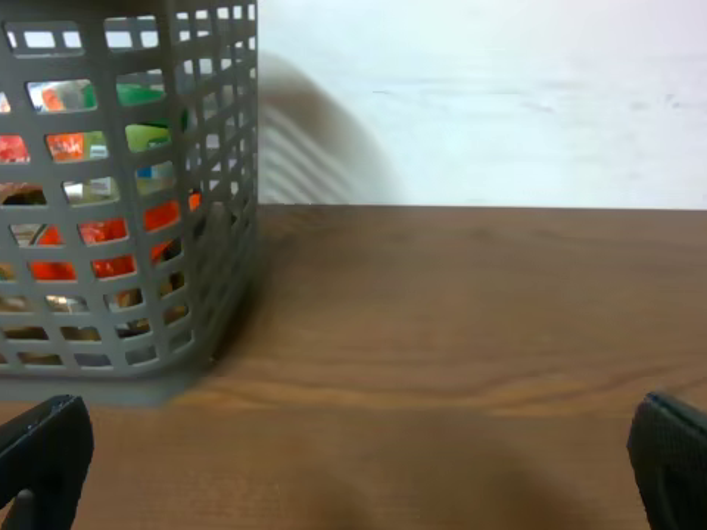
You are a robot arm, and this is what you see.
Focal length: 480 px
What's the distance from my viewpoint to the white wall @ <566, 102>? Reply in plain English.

55.1 cm.

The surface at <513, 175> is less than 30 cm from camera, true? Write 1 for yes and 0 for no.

0

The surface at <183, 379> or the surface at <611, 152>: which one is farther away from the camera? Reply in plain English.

The surface at <611, 152> is more distant.

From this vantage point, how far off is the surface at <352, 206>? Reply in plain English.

It's 63.3 cm away.

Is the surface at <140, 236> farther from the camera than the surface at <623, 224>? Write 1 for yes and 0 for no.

0

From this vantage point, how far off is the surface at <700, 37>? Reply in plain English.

50.4 cm or so.

